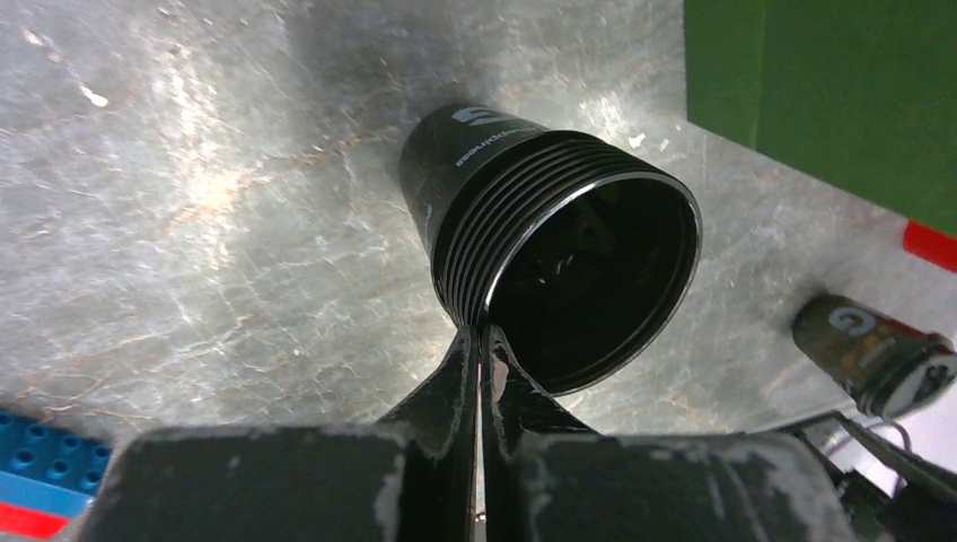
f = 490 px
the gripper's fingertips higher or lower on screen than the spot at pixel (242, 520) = Higher
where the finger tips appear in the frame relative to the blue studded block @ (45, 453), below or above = Above
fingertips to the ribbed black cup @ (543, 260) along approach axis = 6 cm
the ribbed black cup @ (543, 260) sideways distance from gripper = Right 3 cm
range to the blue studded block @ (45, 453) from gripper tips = 25 cm
